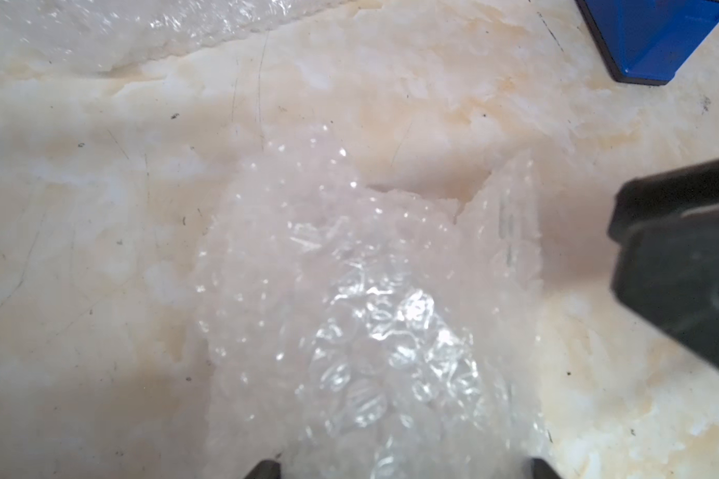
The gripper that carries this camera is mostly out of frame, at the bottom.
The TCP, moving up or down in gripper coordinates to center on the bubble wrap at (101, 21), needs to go 4 inches up.
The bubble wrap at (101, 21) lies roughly 7 inches from the fingertips.
